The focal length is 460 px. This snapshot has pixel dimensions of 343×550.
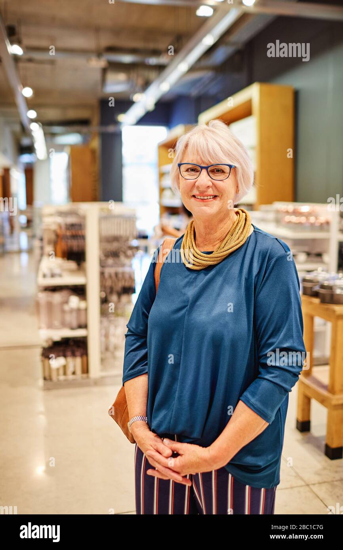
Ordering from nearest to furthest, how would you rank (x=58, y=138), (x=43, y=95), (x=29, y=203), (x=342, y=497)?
(x=342, y=497) < (x=43, y=95) < (x=58, y=138) < (x=29, y=203)

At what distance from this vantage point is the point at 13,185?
1977 cm

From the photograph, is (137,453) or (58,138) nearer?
(137,453)

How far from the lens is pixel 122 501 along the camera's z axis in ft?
7.95

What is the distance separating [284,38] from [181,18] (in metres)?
2.28

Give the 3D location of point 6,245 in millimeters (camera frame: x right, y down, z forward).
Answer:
(-6075, -1104, 17156)

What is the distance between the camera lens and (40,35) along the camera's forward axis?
29.0 feet

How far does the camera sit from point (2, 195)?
16.6m

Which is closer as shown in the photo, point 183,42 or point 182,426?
point 182,426

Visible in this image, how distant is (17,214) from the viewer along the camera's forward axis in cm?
1639

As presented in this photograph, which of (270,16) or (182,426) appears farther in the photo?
(270,16)

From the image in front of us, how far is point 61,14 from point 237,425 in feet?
27.9

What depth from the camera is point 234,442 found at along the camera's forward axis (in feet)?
3.89

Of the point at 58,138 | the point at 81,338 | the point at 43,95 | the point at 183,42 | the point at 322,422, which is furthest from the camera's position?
the point at 58,138

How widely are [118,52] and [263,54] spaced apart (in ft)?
10.6

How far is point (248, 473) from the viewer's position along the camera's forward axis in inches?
49.4

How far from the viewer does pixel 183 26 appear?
8.41 meters

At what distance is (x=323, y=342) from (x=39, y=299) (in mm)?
2880

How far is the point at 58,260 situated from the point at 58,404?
1.49 metres

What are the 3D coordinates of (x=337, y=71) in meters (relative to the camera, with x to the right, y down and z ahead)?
(1.92, -2.35, 5.37)

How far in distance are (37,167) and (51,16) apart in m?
18.1

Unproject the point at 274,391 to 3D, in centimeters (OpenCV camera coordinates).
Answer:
(26, 30, 119)

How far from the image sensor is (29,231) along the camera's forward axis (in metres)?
24.4
